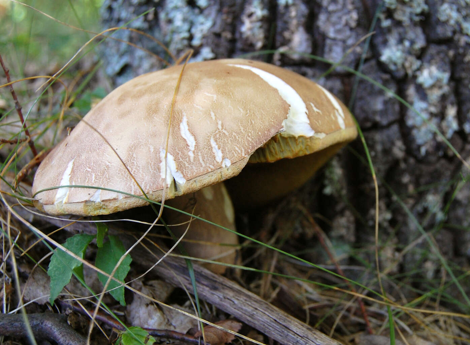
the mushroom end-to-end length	4.6 in
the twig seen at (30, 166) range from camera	7.2 in
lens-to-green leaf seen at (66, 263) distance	5.8 in
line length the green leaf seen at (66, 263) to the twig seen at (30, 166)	2.4 in
